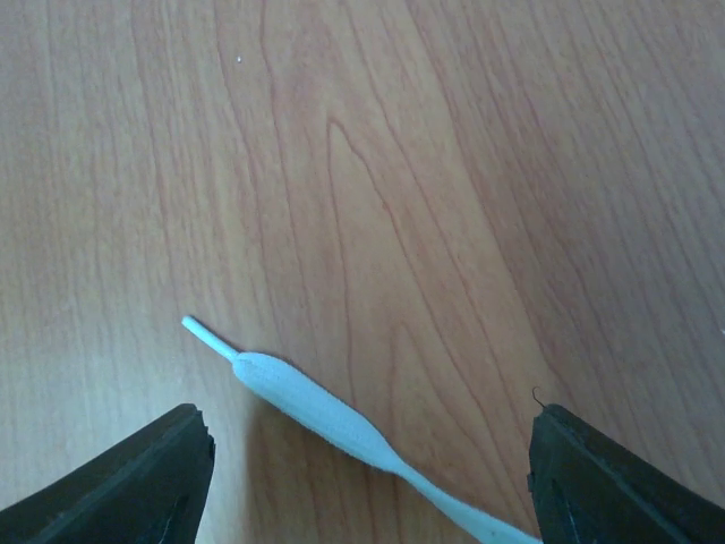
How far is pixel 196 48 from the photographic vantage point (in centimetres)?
13.8

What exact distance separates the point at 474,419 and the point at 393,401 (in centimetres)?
2.1

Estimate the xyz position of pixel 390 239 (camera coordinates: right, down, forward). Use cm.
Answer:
(0.8, -0.9, 12.5)

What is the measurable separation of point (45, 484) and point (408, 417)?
0.094m

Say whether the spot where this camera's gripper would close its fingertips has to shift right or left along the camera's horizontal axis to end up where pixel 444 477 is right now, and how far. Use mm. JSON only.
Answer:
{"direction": "right", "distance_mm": 20}

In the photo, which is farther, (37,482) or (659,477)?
(37,482)

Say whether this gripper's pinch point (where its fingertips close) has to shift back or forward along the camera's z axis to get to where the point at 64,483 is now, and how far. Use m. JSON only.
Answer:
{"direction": "back", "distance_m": 0.036}

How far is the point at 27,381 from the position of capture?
11.7cm

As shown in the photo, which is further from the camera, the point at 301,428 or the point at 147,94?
the point at 147,94

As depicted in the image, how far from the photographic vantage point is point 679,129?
0.432ft

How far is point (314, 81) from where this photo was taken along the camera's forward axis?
0.444 ft

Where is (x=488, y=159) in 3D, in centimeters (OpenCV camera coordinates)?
(3.7, -3.3, 13.0)

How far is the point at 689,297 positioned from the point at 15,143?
200 millimetres

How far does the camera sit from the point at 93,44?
138 millimetres

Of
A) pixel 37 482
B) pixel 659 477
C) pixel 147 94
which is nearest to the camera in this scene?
pixel 659 477

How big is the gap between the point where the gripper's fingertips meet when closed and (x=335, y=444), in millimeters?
22

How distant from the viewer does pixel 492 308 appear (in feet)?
0.396

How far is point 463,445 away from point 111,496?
0.082 meters

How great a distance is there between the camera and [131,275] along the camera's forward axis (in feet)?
0.404

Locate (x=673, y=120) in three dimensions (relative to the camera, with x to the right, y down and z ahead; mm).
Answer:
(93, -45, 132)

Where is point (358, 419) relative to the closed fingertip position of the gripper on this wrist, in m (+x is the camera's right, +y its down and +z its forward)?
(-0.002, 0.005, 0.019)

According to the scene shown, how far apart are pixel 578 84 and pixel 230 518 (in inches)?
6.17

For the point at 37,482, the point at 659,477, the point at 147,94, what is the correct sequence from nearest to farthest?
the point at 659,477 → the point at 37,482 → the point at 147,94

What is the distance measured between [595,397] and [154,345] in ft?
0.387

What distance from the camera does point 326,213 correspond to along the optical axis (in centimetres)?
12.6

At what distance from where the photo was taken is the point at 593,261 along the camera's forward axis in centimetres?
12.3

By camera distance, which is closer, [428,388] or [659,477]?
[659,477]
